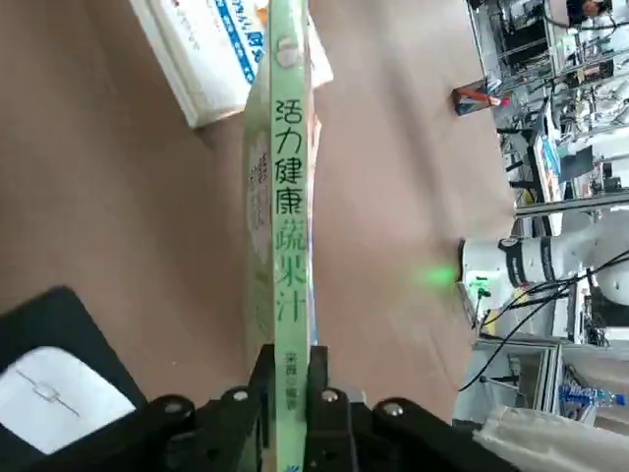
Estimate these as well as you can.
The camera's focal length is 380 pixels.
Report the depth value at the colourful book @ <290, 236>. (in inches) It's roughly 5.1 in from the lens.
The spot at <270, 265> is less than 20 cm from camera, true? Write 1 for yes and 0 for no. 1
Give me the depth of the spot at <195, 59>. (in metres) About 0.377 m from the camera.
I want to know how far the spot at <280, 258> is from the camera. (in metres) It's about 0.129 m away.
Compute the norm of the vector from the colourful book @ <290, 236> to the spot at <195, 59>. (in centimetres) About 32.6 cm, straight-line.
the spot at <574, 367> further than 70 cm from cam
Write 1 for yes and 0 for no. 1
